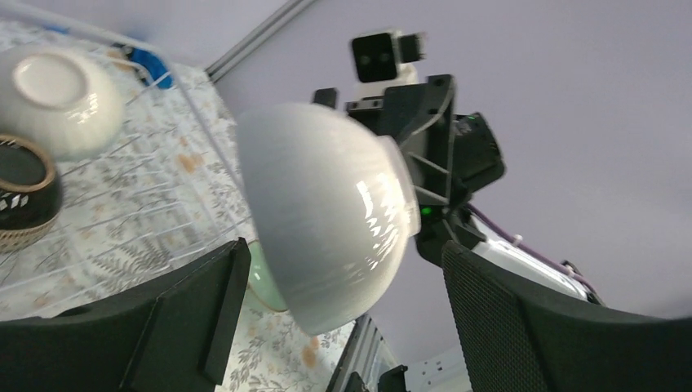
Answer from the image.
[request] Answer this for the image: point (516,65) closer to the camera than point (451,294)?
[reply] No.
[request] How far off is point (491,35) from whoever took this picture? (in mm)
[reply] 727 mm.
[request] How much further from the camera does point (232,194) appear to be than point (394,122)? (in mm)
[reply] 402 mm.
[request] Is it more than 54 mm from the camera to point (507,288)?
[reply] Yes.
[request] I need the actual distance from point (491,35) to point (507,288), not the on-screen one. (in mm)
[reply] 779 mm.
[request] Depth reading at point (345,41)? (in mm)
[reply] 801 mm.
